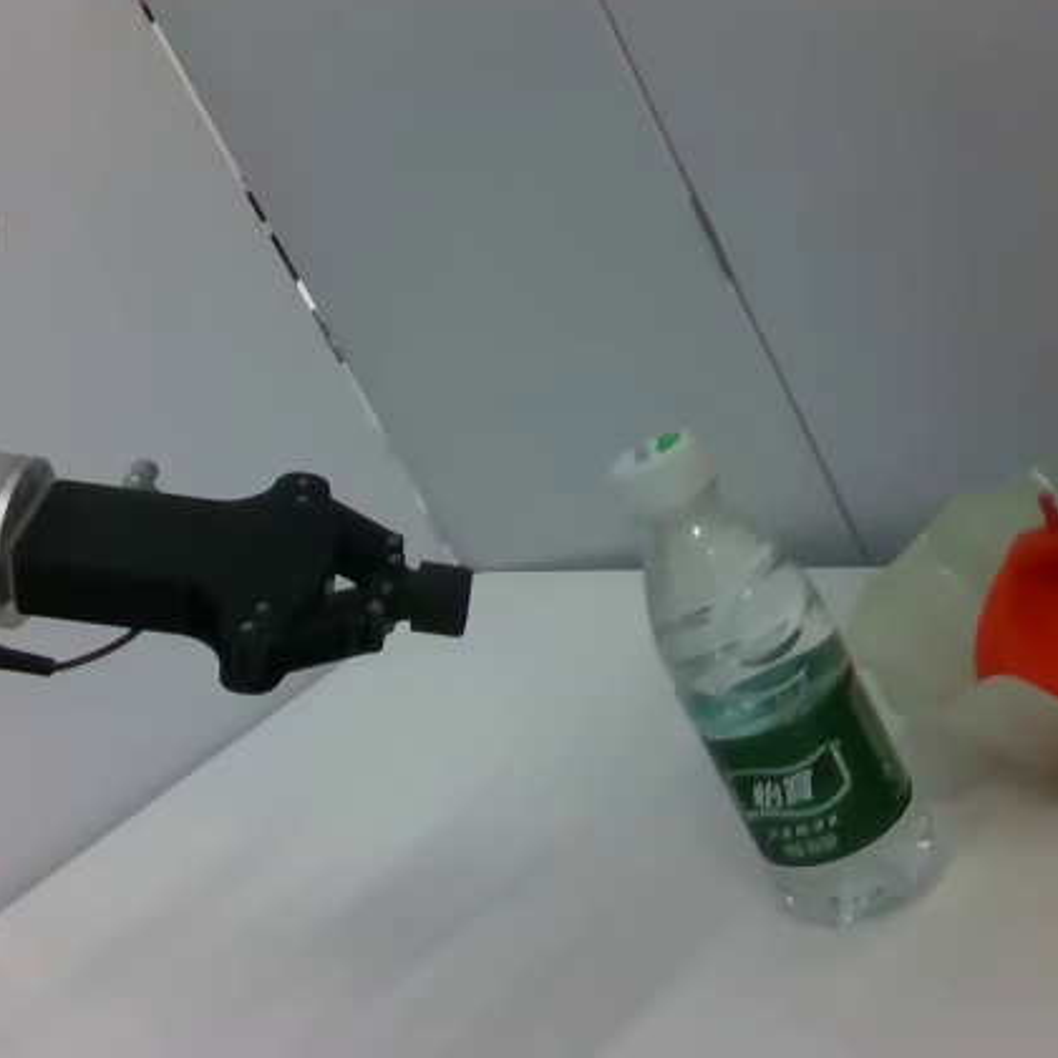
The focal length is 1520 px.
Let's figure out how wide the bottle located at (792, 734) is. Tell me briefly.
Measured across, the bottle located at (792, 734) comes to 0.06 m.

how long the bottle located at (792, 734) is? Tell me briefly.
The estimated length of the bottle located at (792, 734) is 0.18 m.

